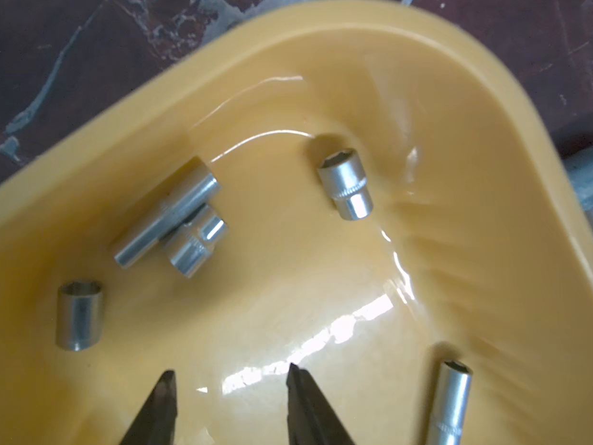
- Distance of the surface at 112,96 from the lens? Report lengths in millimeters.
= 109
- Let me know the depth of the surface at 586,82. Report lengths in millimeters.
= 163
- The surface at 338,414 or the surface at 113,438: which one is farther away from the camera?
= surface at 338,414
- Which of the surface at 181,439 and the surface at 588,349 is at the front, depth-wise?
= surface at 588,349
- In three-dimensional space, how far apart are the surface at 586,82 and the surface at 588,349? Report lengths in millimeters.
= 118
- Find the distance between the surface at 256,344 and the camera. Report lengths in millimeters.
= 137
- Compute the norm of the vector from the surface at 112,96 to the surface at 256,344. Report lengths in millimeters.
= 110
